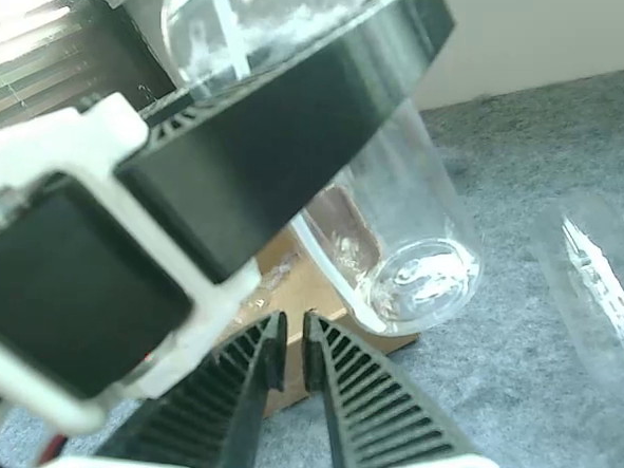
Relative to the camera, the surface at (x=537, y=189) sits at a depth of 0.308 meters.
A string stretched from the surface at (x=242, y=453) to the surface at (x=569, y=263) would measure 0.220 meters.
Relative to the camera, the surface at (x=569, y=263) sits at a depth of 0.249 meters.
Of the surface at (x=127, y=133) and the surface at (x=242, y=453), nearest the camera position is the surface at (x=127, y=133).
